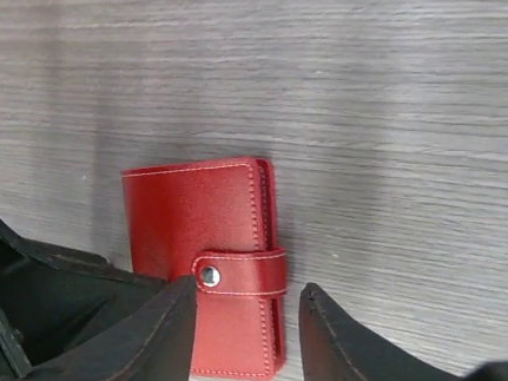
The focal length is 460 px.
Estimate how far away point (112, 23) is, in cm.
23.6
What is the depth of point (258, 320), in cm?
20.9
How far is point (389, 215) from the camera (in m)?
0.20
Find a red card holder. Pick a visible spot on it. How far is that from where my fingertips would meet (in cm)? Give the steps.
Where the fingertips would meet: at (245, 290), depth ≈ 14.9 cm
Red card holder: at (200, 217), depth ≈ 21.2 cm
Forward = object depth − fingertip depth = 21.2 − 14.9 = 6.3 cm
Right of the fingertips ≈ -2.1 cm
Down from the fingertips ≈ -2.6 cm
Straight-line distance = √(forward² + right² + down²) = √(6.3² + (-2.1)² + (-2.6)²) = 7.1 cm
